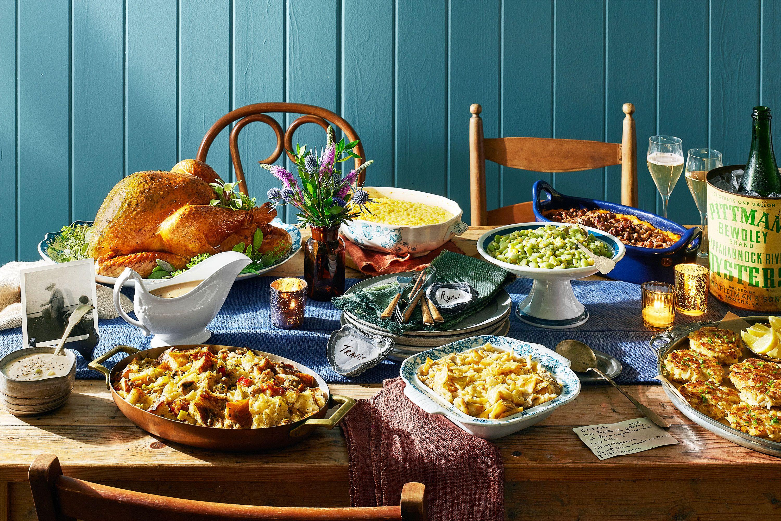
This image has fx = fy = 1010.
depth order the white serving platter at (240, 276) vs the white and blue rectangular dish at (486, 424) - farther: The white serving platter.
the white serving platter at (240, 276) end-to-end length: 0.47 m.
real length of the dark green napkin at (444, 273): 0.28 m.
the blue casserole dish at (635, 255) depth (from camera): 1.75 m.
